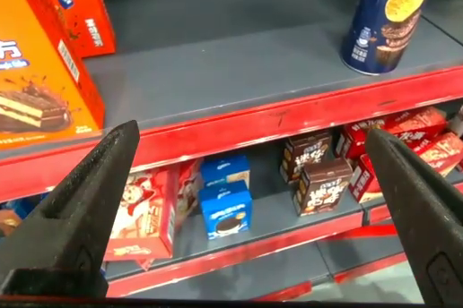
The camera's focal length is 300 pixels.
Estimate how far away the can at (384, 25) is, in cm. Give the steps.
Actual size ≈ 6.1 cm
Endpoints: (355, 14), (411, 35)
Size in pixels = √((411 − 355)² + (35 − 14)²) = 60 px
Depth = focal length × actual size / size in pixels = 300 × 6.1 / 60 = 30.5 cm
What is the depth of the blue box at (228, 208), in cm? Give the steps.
Actual size ≈ 9.7 cm
Endpoints: (202, 214), (251, 203)
Size in pixels = √((251 − 202)² + (214 − 203)²) = 50 px
Depth = focal length × actual size / size in pixels = 300 × 9.7 / 50 = 58.2 cm
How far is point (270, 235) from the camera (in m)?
0.657
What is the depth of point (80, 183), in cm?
9.2
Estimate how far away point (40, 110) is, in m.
0.252
